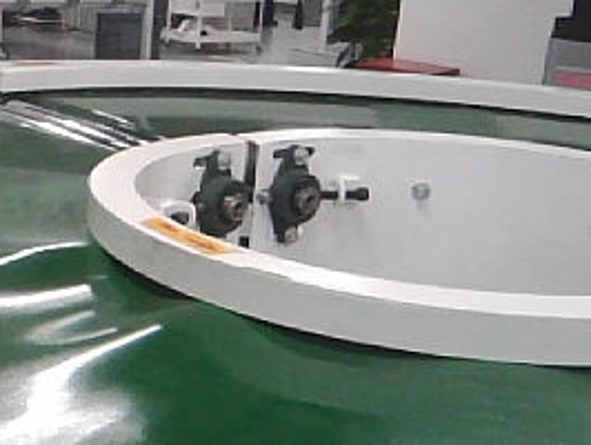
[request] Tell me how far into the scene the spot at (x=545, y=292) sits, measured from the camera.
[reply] 123 cm
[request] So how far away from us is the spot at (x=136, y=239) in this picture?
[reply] 78 cm
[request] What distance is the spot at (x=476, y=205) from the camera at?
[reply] 125 cm
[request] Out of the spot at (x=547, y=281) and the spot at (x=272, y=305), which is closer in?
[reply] the spot at (x=272, y=305)
